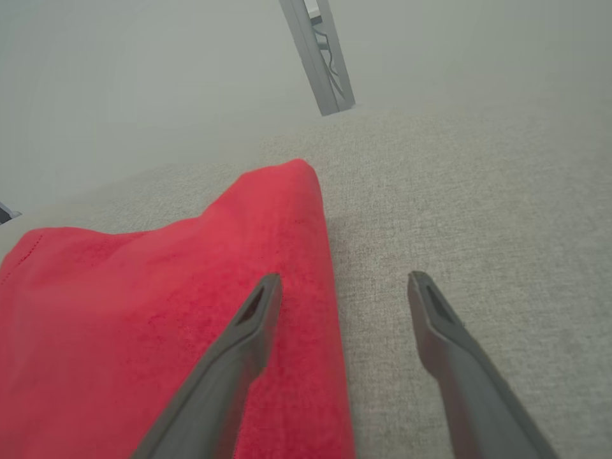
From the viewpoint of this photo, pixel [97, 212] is 34 centimeters away.
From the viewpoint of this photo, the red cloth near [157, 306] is 12 centimeters away.
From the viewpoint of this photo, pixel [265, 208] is 13 centimeters away.
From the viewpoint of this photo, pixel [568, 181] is 14 centimeters away.
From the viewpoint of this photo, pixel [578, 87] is 20 centimeters away.
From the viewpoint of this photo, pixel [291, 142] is 30 centimeters away.
